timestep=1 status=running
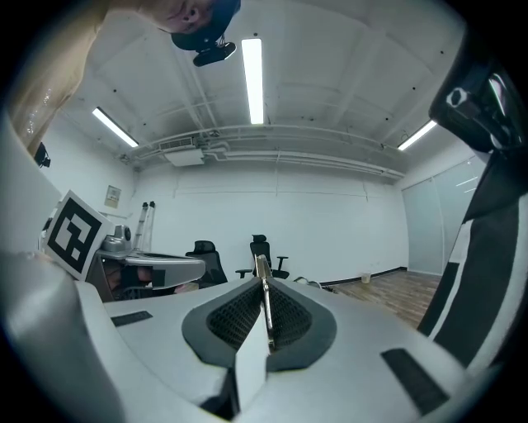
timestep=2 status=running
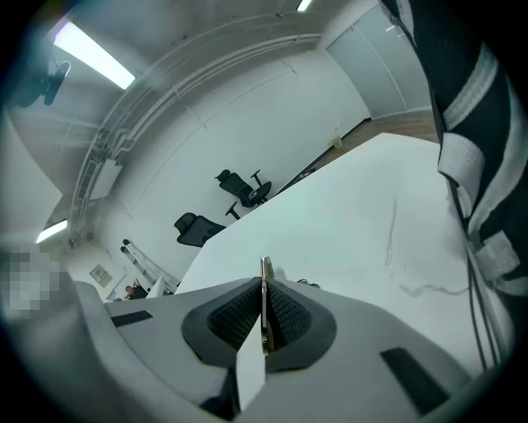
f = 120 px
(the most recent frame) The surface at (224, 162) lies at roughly 2.17 m from the camera.
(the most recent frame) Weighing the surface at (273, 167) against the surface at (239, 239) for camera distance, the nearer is the surface at (239, 239).
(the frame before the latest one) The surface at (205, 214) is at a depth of 2.57 m.
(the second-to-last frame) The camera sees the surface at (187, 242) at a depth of 2.46 m.
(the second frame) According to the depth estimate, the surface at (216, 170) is 2.19 m from the camera.
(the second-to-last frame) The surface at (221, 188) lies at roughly 2.68 m from the camera.
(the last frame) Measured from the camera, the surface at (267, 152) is 2.31 m away.
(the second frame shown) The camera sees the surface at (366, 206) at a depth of 0.18 m.
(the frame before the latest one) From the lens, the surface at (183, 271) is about 0.14 m away.
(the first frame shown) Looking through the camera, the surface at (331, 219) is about 2.60 m away.
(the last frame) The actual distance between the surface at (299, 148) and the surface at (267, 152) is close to 0.71 m.
